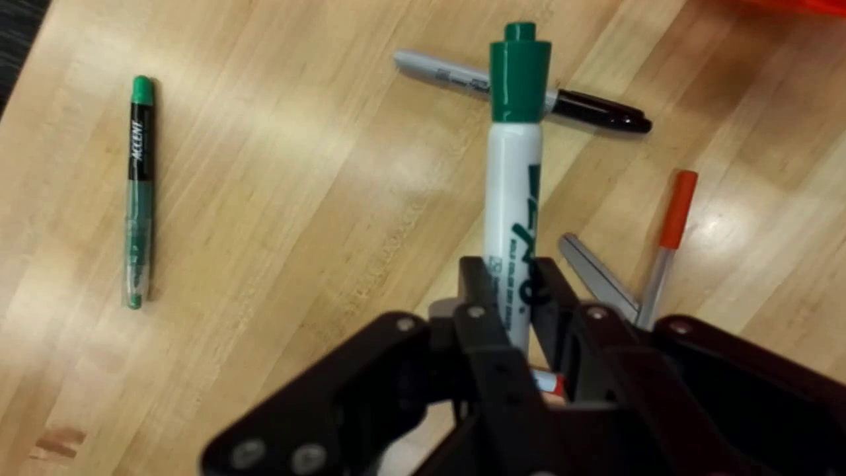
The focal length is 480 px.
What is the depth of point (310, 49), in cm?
26.3
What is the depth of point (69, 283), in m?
0.30
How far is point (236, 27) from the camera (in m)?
0.26
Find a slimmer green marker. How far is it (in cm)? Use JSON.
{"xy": [139, 194], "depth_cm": 27.6}
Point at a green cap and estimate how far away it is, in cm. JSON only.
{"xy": [518, 53], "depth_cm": 14.3}
